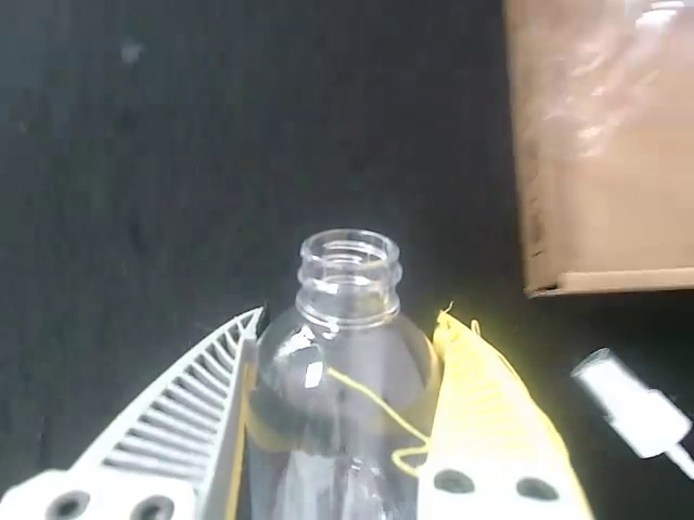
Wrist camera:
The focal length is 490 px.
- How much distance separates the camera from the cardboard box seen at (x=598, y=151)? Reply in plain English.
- Estimated at 234mm.
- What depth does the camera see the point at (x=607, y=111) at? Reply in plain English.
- Looks like 235mm.
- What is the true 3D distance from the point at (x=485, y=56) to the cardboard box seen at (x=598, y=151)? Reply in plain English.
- It comes to 72mm.
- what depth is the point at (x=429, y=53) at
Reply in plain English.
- That's 254mm.
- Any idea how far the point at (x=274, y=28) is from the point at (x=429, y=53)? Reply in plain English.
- Just about 85mm.
